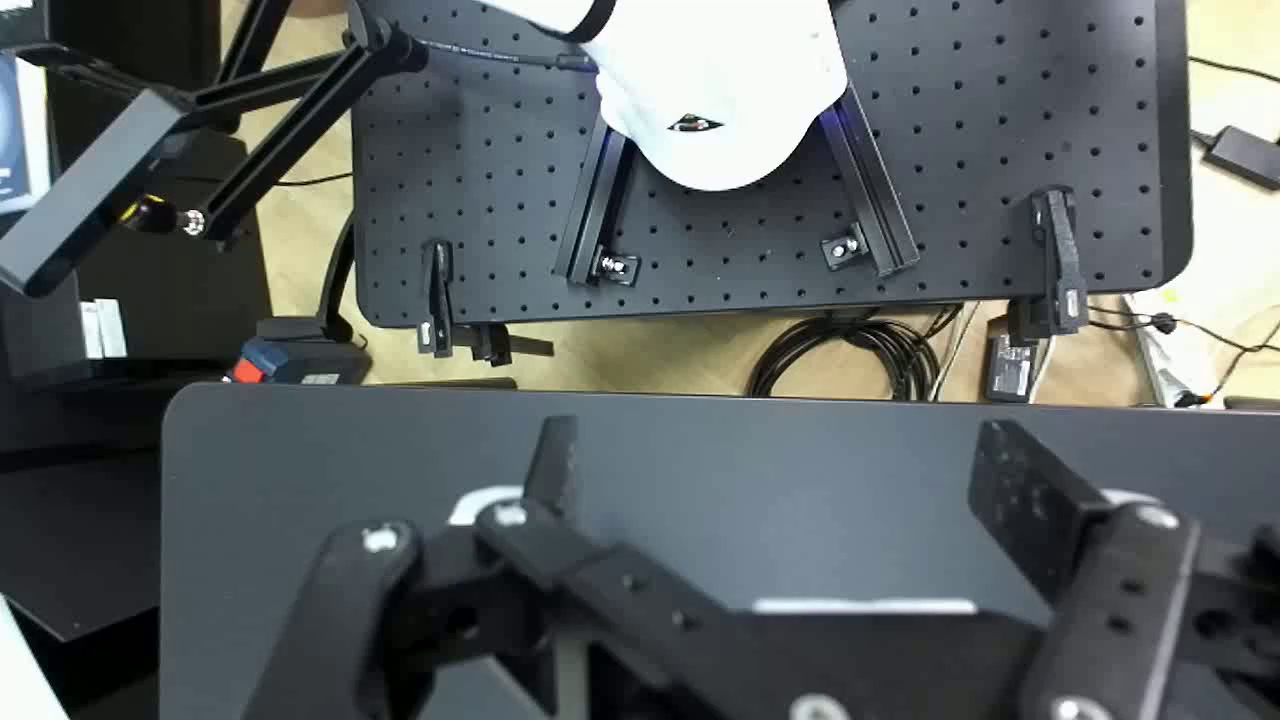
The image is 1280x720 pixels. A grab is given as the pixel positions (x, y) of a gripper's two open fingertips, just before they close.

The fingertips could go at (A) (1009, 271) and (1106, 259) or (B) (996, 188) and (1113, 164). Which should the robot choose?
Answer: A

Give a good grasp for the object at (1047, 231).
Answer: [[1021, 265], [1093, 256]]

